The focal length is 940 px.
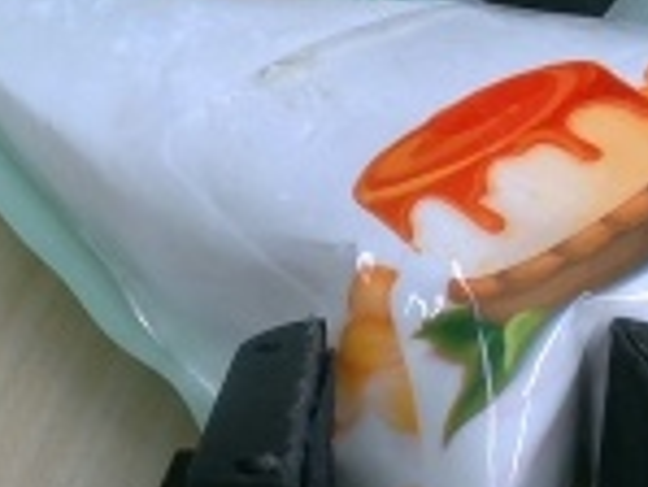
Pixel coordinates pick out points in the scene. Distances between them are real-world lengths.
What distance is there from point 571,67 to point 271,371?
5.4 cm

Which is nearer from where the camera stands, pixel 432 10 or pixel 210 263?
pixel 210 263

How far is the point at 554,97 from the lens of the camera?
10.5 centimetres

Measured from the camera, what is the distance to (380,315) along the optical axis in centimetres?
9.1

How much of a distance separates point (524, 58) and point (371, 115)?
0.069 feet

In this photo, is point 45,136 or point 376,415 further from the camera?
point 45,136

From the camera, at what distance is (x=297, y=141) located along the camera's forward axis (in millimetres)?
105

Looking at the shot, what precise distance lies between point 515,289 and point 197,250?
1.41 inches

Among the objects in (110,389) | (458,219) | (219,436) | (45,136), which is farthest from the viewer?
(110,389)

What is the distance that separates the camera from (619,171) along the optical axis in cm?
9.8

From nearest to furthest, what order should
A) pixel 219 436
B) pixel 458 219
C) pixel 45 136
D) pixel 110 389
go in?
pixel 219 436 → pixel 458 219 → pixel 45 136 → pixel 110 389

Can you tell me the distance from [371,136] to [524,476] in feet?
0.133

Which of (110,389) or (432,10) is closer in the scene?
(432,10)

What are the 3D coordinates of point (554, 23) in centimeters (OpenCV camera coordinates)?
(3.0, -2.8, 12.3)

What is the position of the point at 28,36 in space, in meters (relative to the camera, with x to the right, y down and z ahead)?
(-0.040, -0.028, 0.133)

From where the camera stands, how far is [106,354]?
0.156 meters

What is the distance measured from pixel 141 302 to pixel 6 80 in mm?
38

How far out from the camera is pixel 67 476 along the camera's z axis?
0.144 meters

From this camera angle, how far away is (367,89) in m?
0.110

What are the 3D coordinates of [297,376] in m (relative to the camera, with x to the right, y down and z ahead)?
(-0.002, 0.012, 0.082)

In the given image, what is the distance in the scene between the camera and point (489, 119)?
10.3 centimetres

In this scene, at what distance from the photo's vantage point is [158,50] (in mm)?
124
